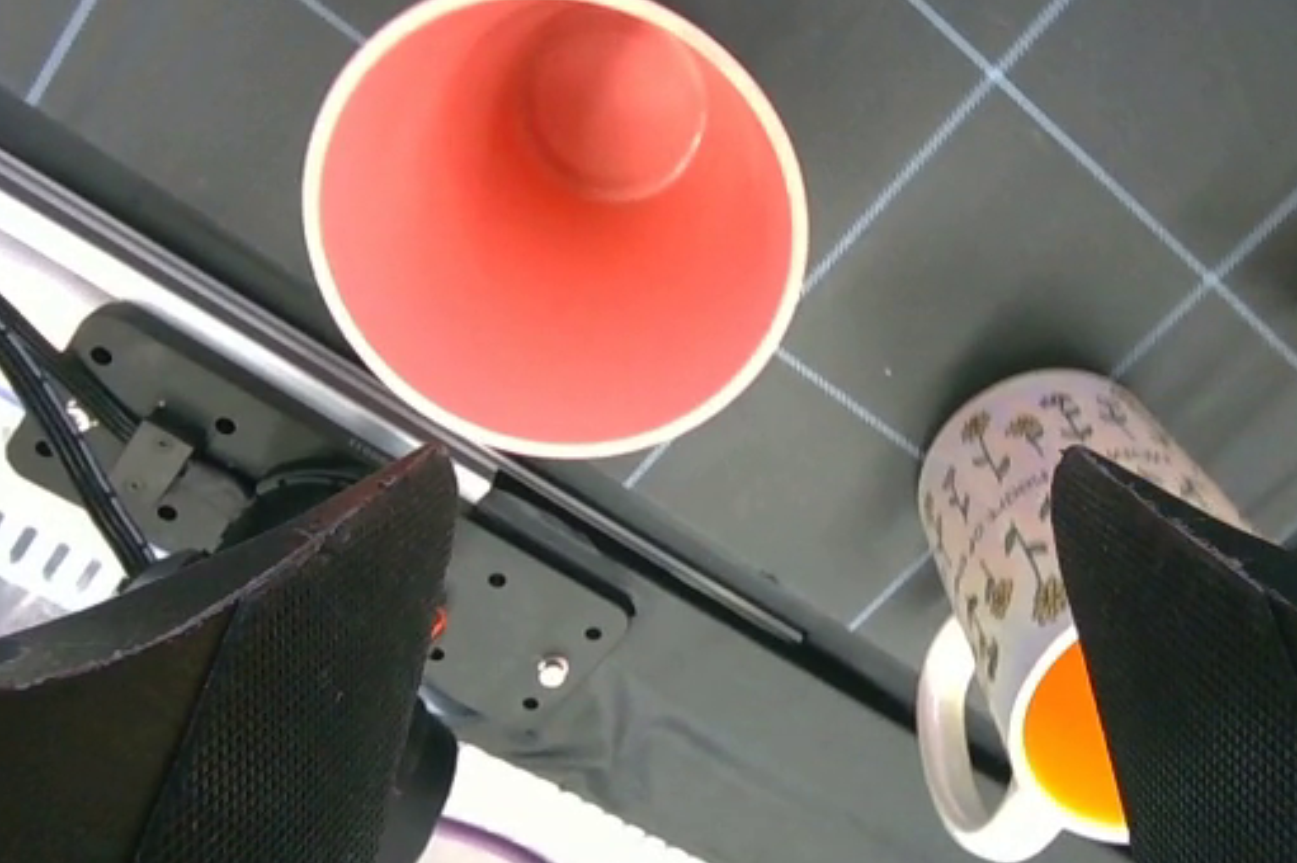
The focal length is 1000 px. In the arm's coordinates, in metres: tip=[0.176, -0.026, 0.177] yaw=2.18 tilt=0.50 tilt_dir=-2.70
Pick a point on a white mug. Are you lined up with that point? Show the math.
White mug: at (1006, 635)
Where the gripper would land: (733, 370)
Offset right in the picture ≈ 0.070 m
Offset up in the picture ≈ -0.087 m
Picture right, in the arm's axes = (cos(yaw), sin(yaw)) = (cos(2.18), sin(2.18)) = (-0.572, 0.820)
Picture up, in the arm's axes = (-sin(yaw), cos(yaw)) = (-0.820, -0.572)
Move = offset right × picture right + offset up × picture up = 0.070 × (-0.572, 0.820) + (-0.087) × (-0.820, -0.572) = (0.031, 0.107) m
Goal = tip + move = (0.176, -0.026) + (0.031, 0.107) = (0.207, 0.081) m
Length of the move = √(0.031² + 0.107²) = 0.111 m
Lined up (within 0.02 m)? 0.111 ≥ 0.02, so no
